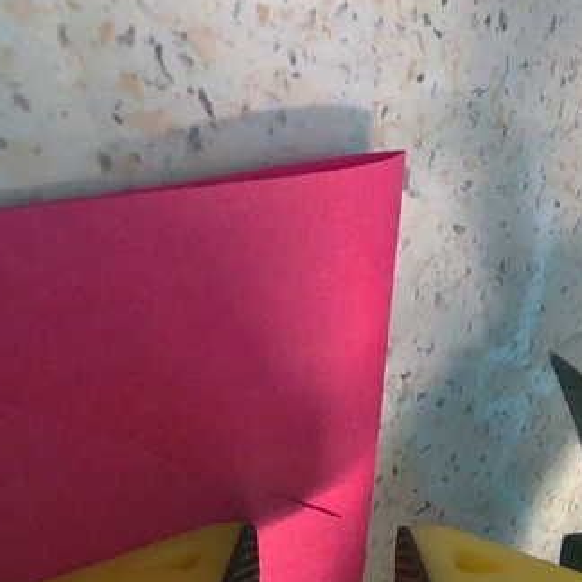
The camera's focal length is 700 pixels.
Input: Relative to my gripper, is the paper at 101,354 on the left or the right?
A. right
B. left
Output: B.
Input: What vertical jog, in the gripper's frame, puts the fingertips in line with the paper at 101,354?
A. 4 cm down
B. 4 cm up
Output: B.
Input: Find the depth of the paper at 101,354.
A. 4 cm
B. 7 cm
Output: B.
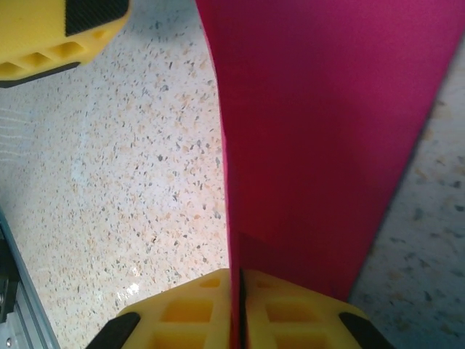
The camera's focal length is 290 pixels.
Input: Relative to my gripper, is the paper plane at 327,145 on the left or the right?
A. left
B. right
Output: B.
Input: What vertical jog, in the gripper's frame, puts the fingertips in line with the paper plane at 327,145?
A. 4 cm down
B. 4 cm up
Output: B.
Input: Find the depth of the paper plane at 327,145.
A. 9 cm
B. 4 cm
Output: A.
